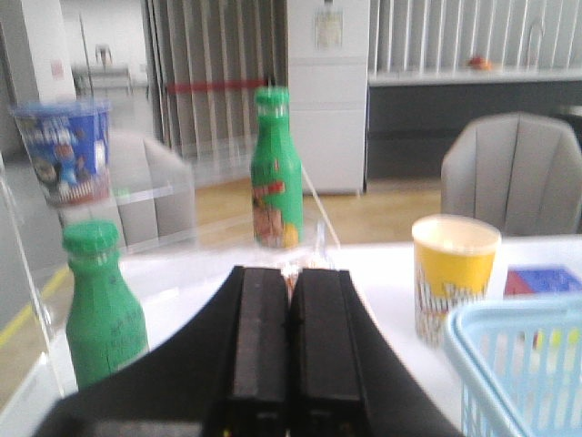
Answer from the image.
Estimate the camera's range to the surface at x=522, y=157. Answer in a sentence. From the lens, the surface at x=522, y=157 is about 66.6 inches away.
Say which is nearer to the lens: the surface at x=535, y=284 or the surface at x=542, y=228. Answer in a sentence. Of the surface at x=542, y=228 and the surface at x=535, y=284, the one nearer the lens is the surface at x=535, y=284.
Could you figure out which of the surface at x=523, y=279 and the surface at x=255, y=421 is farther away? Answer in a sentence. Of the surface at x=523, y=279 and the surface at x=255, y=421, the one with the larger depth is the surface at x=523, y=279.
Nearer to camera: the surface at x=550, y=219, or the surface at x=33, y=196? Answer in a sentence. Depth-wise, of the surface at x=550, y=219 and the surface at x=33, y=196, the nearer is the surface at x=33, y=196.
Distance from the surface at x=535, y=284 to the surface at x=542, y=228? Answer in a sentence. A straight line from the surface at x=542, y=228 to the surface at x=535, y=284 would be 44.8 inches long.
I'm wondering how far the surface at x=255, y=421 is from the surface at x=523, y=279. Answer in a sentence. The Euclidean distance from the surface at x=523, y=279 to the surface at x=255, y=421 measures 28.1 inches.
